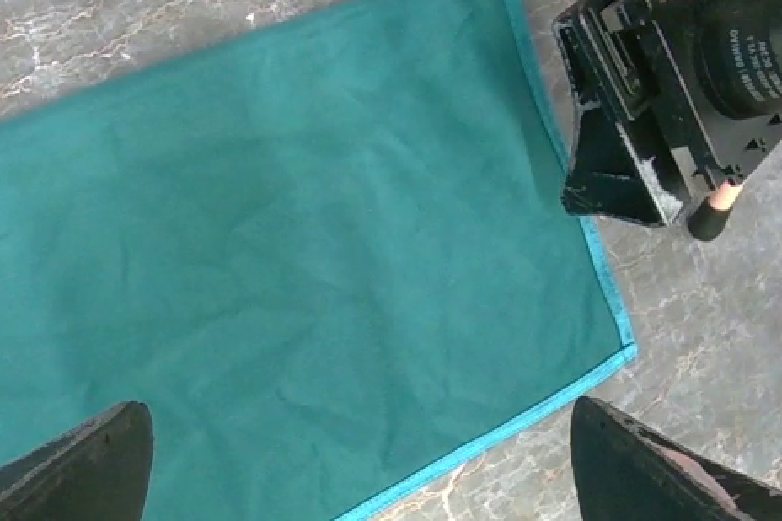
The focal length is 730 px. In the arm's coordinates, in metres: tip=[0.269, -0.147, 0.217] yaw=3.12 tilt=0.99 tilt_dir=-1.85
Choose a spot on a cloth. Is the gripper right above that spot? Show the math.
Cloth: at (258, 245)
Spot straight below the gripper: (202, 388)
Error right in the image: about 0.027 m
Error up in the image: about 0.069 m
Image right, in the arm's axes = (cos(yaw), sin(yaw)) = (cos(3.12), sin(3.12)) = (-1.000, 0.022)
Image up, in the arm's axes = (-sin(yaw), cos(yaw)) = (-0.022, -1.000)
Move = error right * image right + error up * image up = 0.027 * (-1.000, 0.022) + 0.069 * (-0.022, -1.000) = (-0.029, -0.068) m
Target = tip + move = (0.269, -0.147) + (-0.029, -0.068) = (0.240, -0.215) m
Distance to move = sqrt((-0.029)^2 + (-0.068)^2) = 0.074 m
Lined up (within 0.02 m)? 0.074 >= 0.02, so no
